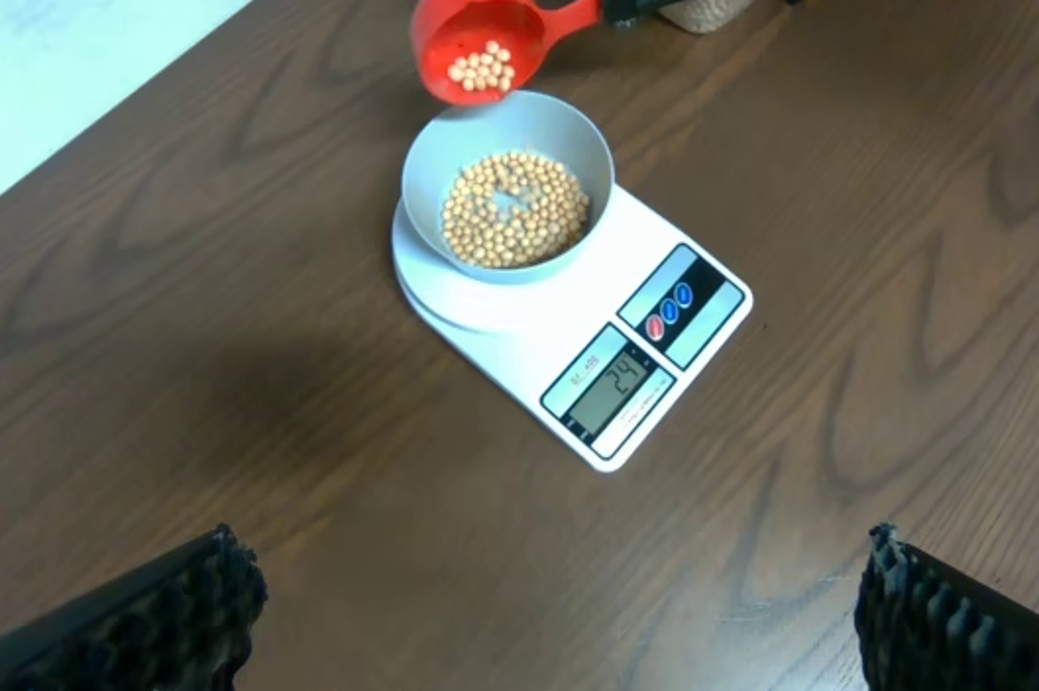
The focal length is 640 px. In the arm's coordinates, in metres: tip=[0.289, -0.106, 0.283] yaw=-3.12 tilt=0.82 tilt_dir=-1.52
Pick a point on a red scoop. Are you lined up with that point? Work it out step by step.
Red scoop: pixel (454, 40)
Going straight down, the gripper lands at: (573, 589)
Offset right in the picture ≈ -0.055 m
Offset up in the picture ≈ 0.238 m
Picture right, in the arm's axes = (cos(yaw), sin(yaw)) = (cos(-3.12), sin(-3.12)) = (-1.000, -0.022)
Picture up, in the arm's axes = (-sin(yaw), cos(yaw)) = (0.022, -1.000)
Move = offset right × picture right + offset up × picture up = -0.055 × (-1.000, -0.022) + 0.238 × (0.022, -1.000) = (0.060, -0.237) m
New position = tip + move = (0.289, -0.106) + (0.060, -0.237) = (0.349, -0.343) m
Length of the move = √(0.060² + (-0.237)²) = 0.244 m
Lined up (within 0.02 m)? 0.244 ≥ 0.02, so no
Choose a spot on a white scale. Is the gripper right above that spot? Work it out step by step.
White scale: pixel (594, 340)
Going straight down, the gripper lands at: (573, 589)
Offset right in the picture ≈ 0.012 m
Offset up in the picture ≈ 0.145 m
Picture right, in the arm's axes = (cos(yaw), sin(yaw)) = (cos(-3.12), sin(-3.12)) = (-1.000, -0.022)
Picture up, in the arm's axes = (-sin(yaw), cos(yaw)) = (0.022, -1.000)
Move = offset right × picture right + offset up × picture up = 0.012 × (-1.000, -0.022) + 0.145 × (0.022, -1.000) = (-0.009, -0.145) m
New position = tip + move = (0.289, -0.106) + (-0.009, -0.145) = (0.280, -0.251) m
Length of the move = √((-0.009)² + (-0.145)²) = 0.145 m
Lined up (within 0.02 m)? 0.145 ≥ 0.02, so no
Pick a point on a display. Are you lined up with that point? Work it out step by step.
Display: pixel (594, 409)
Going straight down, the gripper lands at: (573, 589)
Offset right in the picture ≈ 0.012 m
Offset up in the picture ≈ 0.102 m
Picture right, in the arm's axes = (cos(yaw), sin(yaw)) = (cos(-3.12), sin(-3.12)) = (-1.000, -0.022)
Picture up, in the arm's axes = (-sin(yaw), cos(yaw)) = (0.022, -1.000)
Move = offset right × picture right + offset up × picture up = 0.012 × (-1.000, -0.022) + 0.102 × (0.022, -1.000) = (-0.010, -0.102) m
New position = tip + move = (0.289, -0.106) + (-0.010, -0.102) = (0.279, -0.208) m
Length of the move = √((-0.010)² + (-0.102)²) = 0.102 m
Lined up (within 0.02 m)? 0.102 ≥ 0.02, so no
